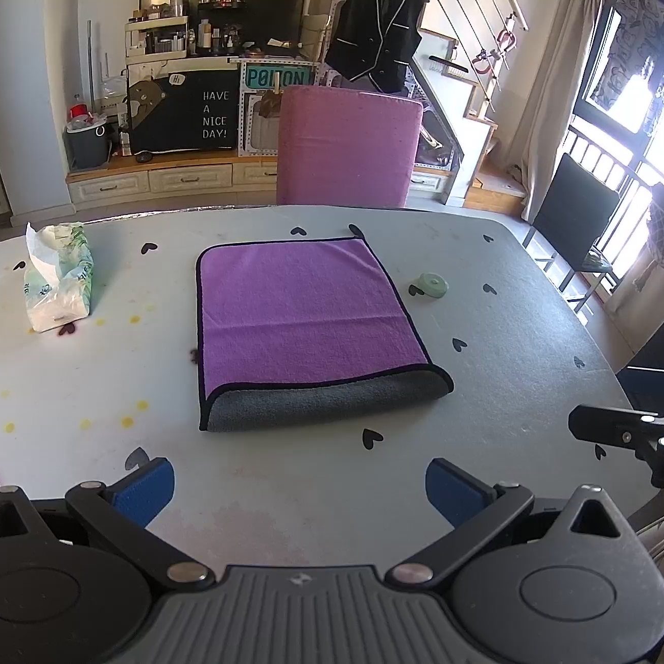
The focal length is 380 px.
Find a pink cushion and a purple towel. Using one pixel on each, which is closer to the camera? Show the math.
Pink cushion: pixel (347, 146), depth ≈ 168.7 cm
Purple towel: pixel (299, 321), depth ≈ 50.1 cm
Comparison: 50.1 < 168.7
Closer to the camera: purple towel
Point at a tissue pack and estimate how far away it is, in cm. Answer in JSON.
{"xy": [61, 270], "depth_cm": 43.7}
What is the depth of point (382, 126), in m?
1.639
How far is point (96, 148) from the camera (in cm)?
165.3
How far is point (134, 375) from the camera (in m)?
0.427
